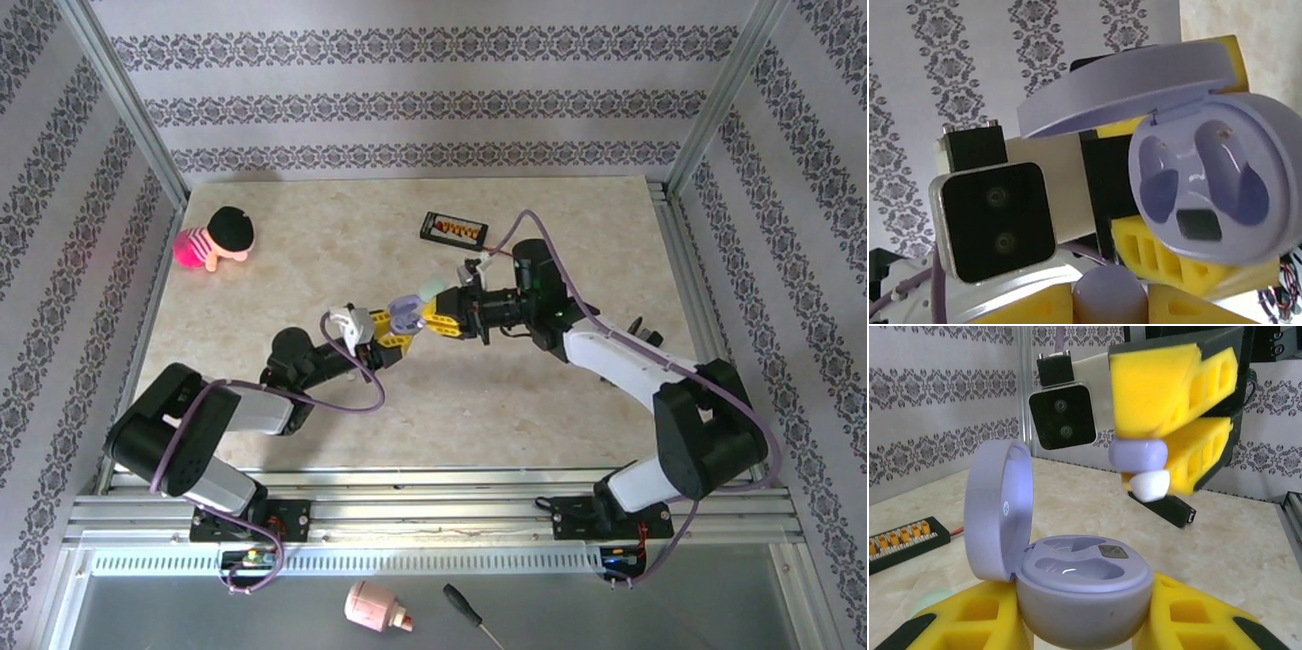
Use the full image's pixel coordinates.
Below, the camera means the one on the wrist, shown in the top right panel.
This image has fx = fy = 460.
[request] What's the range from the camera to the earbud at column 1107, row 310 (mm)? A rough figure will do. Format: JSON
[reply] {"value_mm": 82}
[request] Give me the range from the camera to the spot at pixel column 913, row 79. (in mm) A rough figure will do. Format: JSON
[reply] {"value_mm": 672}
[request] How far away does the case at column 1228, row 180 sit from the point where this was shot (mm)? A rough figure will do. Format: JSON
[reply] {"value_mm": 101}
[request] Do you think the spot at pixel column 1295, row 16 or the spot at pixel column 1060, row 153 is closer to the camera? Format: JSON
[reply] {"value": "spot at pixel column 1060, row 153"}
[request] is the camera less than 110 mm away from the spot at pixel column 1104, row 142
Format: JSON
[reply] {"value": false}
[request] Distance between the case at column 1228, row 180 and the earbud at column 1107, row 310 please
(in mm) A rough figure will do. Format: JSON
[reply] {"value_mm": 40}
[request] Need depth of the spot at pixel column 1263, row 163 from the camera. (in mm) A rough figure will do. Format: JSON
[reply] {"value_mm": 90}
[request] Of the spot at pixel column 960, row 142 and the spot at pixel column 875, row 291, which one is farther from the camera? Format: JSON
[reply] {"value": "spot at pixel column 875, row 291"}
